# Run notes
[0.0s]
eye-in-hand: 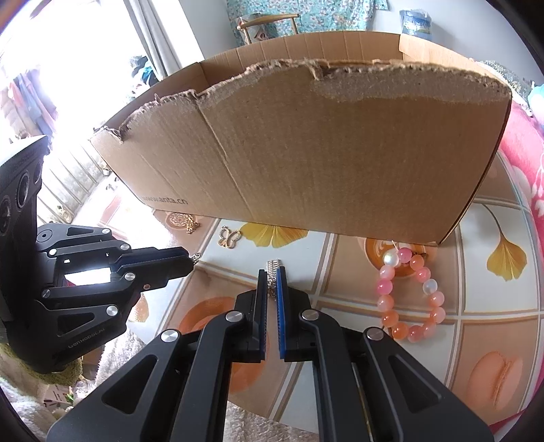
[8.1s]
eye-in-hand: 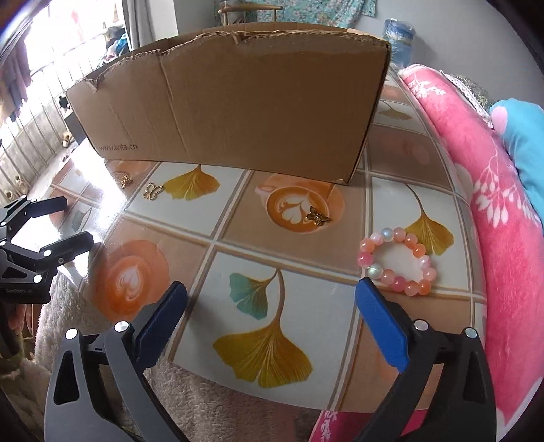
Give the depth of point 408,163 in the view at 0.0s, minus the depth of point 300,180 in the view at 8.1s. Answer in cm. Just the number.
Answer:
-8.2
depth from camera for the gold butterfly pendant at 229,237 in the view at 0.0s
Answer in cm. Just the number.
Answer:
17.7
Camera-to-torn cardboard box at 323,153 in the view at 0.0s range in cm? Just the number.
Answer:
9.2
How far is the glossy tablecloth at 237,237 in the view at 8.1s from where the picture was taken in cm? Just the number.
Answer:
13.4
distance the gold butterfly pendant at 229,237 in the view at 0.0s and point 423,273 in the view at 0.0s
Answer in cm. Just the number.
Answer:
15.6
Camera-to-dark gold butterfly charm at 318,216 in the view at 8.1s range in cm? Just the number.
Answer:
14.0
